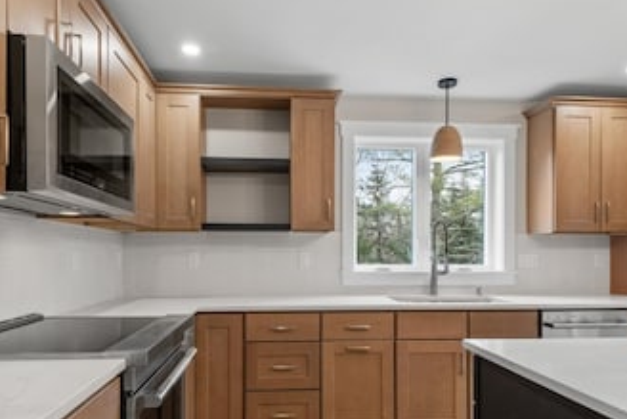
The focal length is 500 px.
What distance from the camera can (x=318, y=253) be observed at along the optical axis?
3.58 meters

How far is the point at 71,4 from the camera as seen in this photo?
1811 mm

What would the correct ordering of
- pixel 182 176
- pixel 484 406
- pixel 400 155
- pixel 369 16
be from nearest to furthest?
pixel 484 406 < pixel 369 16 < pixel 182 176 < pixel 400 155

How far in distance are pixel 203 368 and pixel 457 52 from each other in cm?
232

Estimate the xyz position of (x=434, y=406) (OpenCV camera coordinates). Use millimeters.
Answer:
(724, 1186, 2890)

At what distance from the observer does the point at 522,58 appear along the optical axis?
3.05 m

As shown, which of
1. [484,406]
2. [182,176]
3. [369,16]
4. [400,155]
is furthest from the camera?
[400,155]

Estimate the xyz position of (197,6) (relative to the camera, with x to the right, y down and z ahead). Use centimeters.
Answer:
(-55, -95, 243)

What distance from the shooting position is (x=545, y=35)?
2.75 m

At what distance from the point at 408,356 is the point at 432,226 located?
1.14 m

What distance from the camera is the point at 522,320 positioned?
2.97m

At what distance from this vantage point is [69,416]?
1009mm

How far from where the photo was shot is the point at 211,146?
3.46 meters

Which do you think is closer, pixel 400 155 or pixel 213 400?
pixel 213 400

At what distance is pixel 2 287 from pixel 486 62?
2816mm

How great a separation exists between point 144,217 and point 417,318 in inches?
66.3

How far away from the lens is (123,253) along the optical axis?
11.1 ft

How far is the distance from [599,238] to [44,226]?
3.74 m

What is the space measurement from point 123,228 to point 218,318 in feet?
2.64

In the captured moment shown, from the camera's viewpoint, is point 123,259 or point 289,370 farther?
point 123,259

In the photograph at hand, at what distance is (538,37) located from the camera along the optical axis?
9.09ft

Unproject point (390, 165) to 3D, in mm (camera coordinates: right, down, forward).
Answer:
(575, -314, 3759)

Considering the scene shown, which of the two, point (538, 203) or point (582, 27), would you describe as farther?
point (538, 203)
